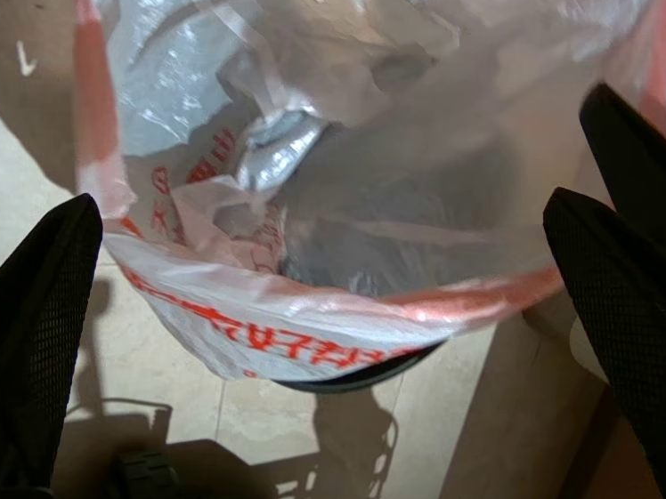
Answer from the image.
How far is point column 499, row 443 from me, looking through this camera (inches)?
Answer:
Around 44.9 in.
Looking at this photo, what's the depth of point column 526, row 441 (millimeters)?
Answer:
Estimated at 1189 mm.
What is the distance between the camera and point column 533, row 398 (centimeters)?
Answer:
It's roughly 113.8 cm from the lens.
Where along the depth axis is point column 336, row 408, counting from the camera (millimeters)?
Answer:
Around 870 mm.
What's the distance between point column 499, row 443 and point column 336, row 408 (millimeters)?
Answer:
Around 432 mm.
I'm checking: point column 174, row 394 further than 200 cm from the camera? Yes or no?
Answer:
no
